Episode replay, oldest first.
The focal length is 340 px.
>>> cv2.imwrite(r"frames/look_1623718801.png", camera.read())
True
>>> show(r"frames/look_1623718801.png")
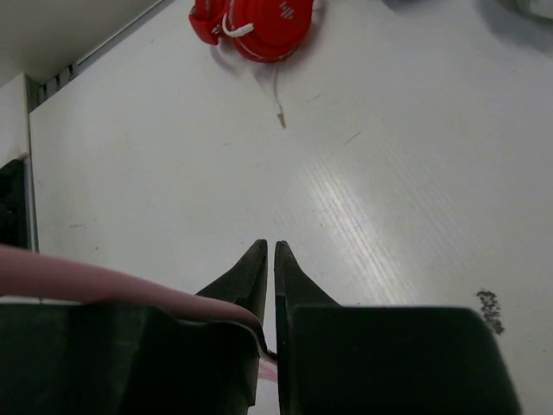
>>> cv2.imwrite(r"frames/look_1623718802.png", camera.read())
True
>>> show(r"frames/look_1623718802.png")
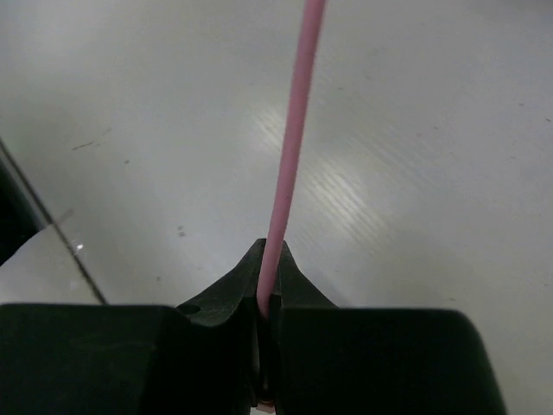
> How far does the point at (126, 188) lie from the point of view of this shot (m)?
0.278 m
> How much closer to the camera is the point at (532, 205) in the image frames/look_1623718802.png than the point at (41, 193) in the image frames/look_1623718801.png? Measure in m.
0.244 m
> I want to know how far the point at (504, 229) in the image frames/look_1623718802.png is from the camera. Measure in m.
0.206 m
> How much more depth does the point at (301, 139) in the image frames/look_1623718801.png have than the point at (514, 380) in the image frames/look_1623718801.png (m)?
0.121 m
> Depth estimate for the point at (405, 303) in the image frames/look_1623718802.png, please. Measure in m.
0.213 m
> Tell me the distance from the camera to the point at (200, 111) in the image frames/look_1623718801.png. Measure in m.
0.393 m
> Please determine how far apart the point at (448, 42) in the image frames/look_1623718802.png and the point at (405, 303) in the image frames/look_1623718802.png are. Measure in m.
0.178 m
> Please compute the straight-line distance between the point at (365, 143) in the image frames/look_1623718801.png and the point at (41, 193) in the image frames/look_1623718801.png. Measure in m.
0.423 m
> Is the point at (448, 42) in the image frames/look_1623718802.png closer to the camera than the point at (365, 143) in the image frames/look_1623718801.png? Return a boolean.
true
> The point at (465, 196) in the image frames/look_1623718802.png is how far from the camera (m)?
0.214 m
